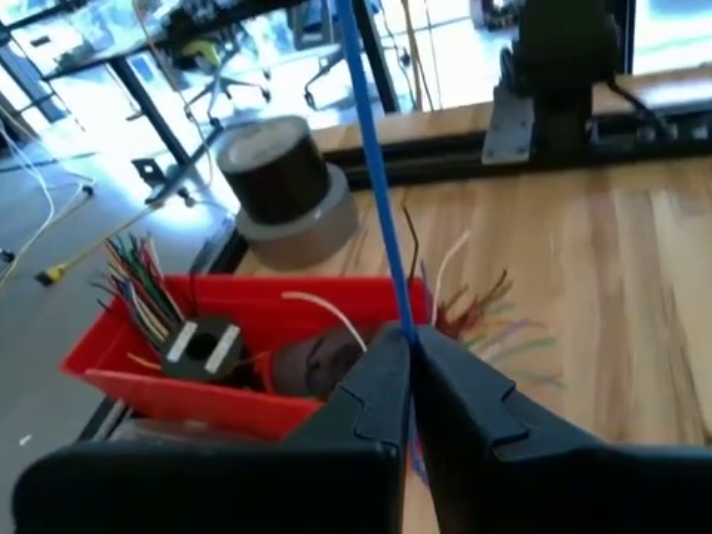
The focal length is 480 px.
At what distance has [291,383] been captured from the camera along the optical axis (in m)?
0.324

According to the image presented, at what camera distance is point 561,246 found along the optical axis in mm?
401

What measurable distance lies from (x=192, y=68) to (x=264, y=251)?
285.4 centimetres

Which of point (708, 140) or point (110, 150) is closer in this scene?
point (708, 140)

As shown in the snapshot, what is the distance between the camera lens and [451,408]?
7.0 centimetres

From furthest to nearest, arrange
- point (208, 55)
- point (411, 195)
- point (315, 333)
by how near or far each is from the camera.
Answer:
point (208, 55), point (411, 195), point (315, 333)

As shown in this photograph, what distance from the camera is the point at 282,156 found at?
0.447 meters

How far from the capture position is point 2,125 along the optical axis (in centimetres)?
348.1

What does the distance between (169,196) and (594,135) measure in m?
2.262

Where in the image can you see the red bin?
(114,364)

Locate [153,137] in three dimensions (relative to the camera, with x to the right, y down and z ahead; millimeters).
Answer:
(-1280, -819, 3021)

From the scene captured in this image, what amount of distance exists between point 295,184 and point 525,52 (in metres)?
0.239

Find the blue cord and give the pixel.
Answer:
(383, 205)

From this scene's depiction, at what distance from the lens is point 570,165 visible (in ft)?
1.514

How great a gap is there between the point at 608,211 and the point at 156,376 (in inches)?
15.84

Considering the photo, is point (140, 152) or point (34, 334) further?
point (140, 152)

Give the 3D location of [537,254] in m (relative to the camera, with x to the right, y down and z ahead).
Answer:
(0.153, -0.011, 0.405)

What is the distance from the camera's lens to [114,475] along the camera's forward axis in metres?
0.035

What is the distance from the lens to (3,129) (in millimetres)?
3443
